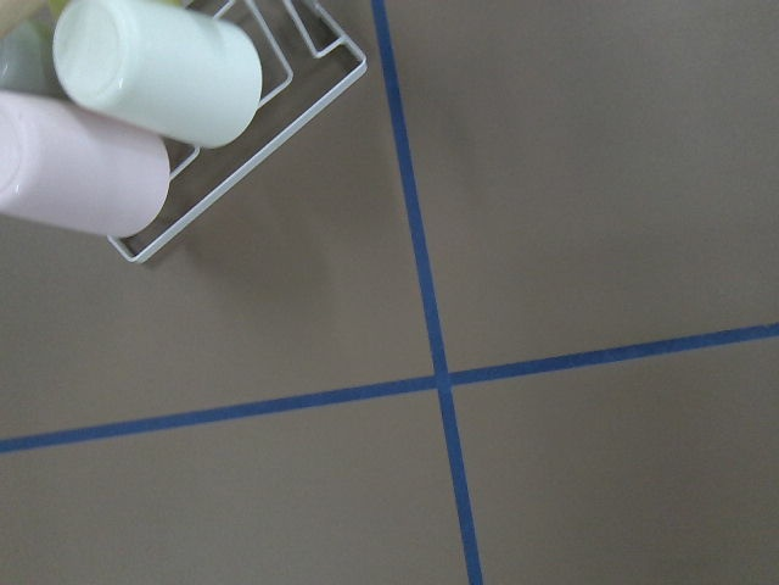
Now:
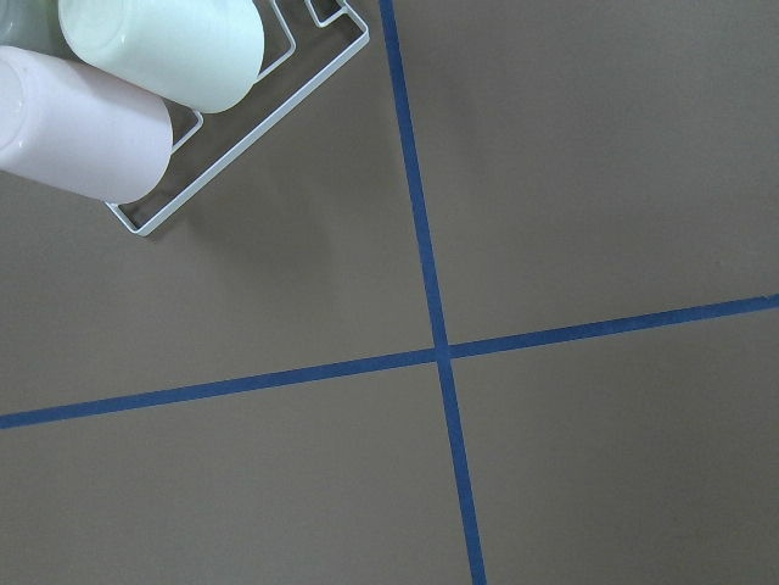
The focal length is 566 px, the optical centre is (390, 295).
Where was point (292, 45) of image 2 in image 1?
[289, 75]
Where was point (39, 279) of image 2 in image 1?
[38, 307]
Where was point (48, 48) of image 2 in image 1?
[42, 89]
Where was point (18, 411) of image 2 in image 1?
[18, 438]
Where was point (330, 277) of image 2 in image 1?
[329, 304]
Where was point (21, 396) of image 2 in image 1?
[21, 424]
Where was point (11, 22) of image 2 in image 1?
[6, 63]
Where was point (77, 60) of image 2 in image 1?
[73, 104]
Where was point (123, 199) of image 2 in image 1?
[122, 232]
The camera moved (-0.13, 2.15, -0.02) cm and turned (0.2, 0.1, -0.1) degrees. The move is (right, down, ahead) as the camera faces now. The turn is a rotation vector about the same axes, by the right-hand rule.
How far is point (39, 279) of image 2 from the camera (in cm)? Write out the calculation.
Same point in image 1: (38, 307)
Lens distortion: small
With the camera's turn undone = (38, 307) rotated by (-0.2, -0.1, 0.1) degrees = (37, 308)
Shift in y = 308 - 279 = 29 px
Pixels from centre = 308 - 295 = 13 px
Depth = (focal length * move down - pixels from centre * move ahead) / shift = (566 * 2.15 - 13 * (-0.02)) / 29 = (1216.9 - (-0.26)) / 29 = 1217.16 / 29 = 42.0 cm
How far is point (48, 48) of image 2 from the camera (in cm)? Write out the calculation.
Same point in image 1: (42, 89)
Lens distortion: small
With the camera's turn undone = (42, 89) rotated by (-0.2, -0.1, 0.1) degrees = (41, 90)
Shift in y = 90 - 48 = 42 px
Pixels from centre = 90 - 295 = -205 px
Depth = (focal length * move down - pixels from centre * move ahead) / shift = (566 * 2.15 - (-205) * (-0.02)) / 42 = (1216.9 - 4.1) / 42 = 1212.8 / 42 = 28.9 cm
